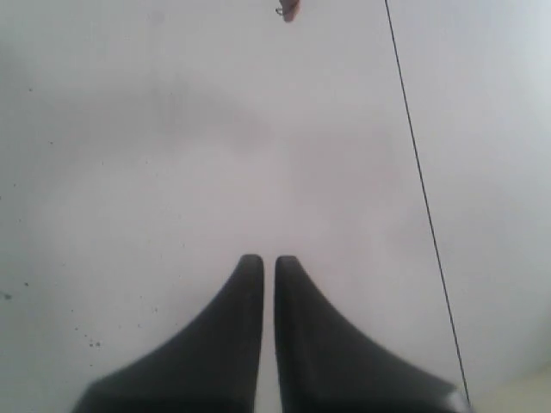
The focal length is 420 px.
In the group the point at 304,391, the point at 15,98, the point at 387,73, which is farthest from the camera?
the point at 387,73

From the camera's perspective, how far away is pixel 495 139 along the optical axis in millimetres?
974

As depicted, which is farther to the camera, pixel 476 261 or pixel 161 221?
pixel 476 261

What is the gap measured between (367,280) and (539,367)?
0.498 meters

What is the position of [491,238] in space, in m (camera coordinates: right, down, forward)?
(0.477, 0.113, 0.939)

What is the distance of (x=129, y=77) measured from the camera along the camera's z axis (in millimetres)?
653

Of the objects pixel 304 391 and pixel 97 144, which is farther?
pixel 97 144

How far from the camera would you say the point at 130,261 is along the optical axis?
62.7cm

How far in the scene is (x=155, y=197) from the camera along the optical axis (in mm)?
651

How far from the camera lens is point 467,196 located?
3.030ft

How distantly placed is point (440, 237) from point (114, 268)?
63.0cm

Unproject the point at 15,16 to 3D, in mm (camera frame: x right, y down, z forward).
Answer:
(-359, -237, 592)

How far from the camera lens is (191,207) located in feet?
2.201

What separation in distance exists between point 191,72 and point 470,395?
0.822m

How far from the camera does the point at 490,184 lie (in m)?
0.954

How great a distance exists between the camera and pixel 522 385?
88.2 cm

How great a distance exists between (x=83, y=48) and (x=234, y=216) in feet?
1.109

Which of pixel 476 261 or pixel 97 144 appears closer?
pixel 97 144

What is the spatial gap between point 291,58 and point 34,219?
1.611 feet

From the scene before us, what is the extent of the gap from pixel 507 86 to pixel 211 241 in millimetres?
797

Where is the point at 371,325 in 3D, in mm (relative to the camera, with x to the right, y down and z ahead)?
(179, 254, 782)

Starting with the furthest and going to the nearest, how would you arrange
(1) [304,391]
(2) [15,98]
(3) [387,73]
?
(3) [387,73] → (2) [15,98] → (1) [304,391]

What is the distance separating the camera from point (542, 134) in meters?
1.044
